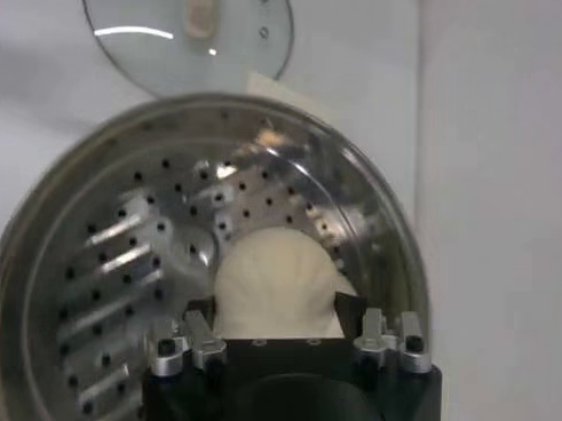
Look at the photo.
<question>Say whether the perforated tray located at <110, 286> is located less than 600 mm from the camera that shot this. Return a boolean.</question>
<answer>True</answer>
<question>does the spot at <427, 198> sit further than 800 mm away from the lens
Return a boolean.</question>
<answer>False</answer>
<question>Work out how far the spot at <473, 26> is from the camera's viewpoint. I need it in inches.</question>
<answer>21.0 in</answer>
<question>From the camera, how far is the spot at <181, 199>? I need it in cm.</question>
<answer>31.1 cm</answer>
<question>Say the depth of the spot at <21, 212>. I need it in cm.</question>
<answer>20.7 cm</answer>
